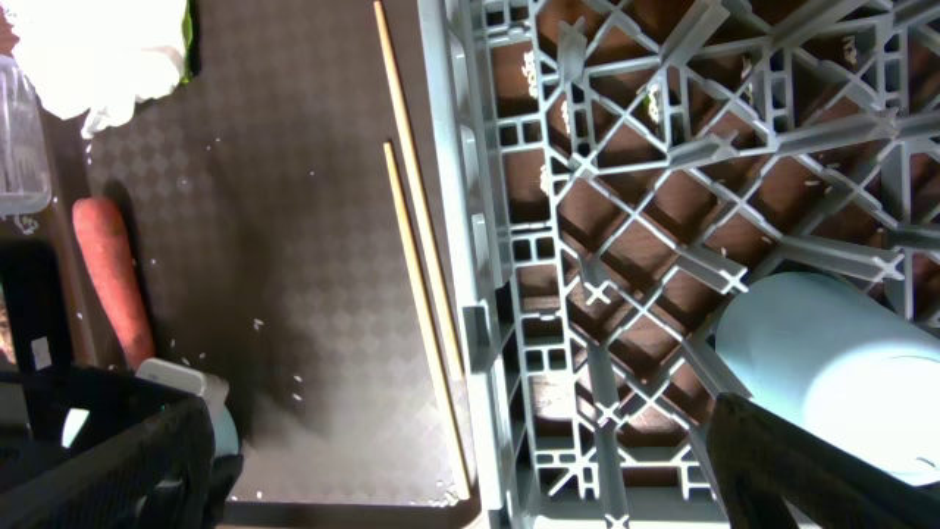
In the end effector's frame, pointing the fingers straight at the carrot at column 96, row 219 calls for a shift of 10.1 inches left and 1.5 inches down.
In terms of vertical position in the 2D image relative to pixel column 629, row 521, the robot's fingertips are further up.
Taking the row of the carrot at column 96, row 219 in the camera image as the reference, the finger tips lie below it.
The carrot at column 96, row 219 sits 13.8 inches from the gripper's fingertips.
